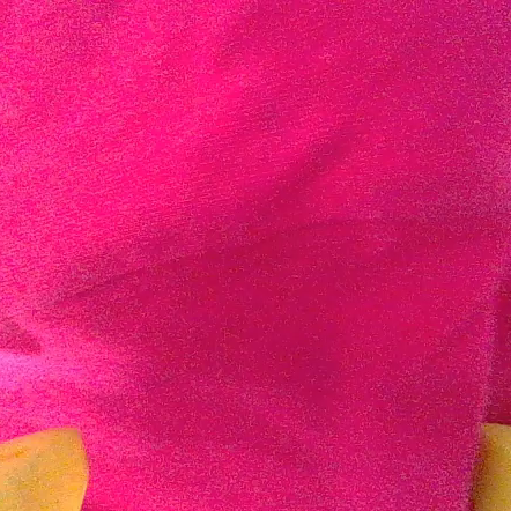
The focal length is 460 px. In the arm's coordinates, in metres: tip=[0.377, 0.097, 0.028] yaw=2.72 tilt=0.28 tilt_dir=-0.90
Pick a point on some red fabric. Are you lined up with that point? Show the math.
Red fabric: at (239, 239)
Going straight down, the gripper lands at: (287, 412)
Error right in the image ~ -0.010 m
Error up in the image ~ 0.040 m
Image right, in the arm's axes = (cos(yaw), sin(yaw)) = (cos(2.72), sin(2.72)) = (-0.912, 0.409)
Image up, in the arm's axes = (-sin(yaw), cos(yaw)) = (-0.409, -0.912)
Move = error right * image right + error up * image up = -0.010 * (-0.912, 0.409) + 0.040 * (-0.409, -0.912) = (-0.007, -0.041) m
New position = tip + move = (0.377, 0.097) + (-0.007, -0.041) = (0.370, 0.056) m
Length of the move = sqrt((-0.007)**2 + (-0.041)**2) = 0.042 m
Lined up (within 0.02 m)? 0.042 >= 0.02, so no
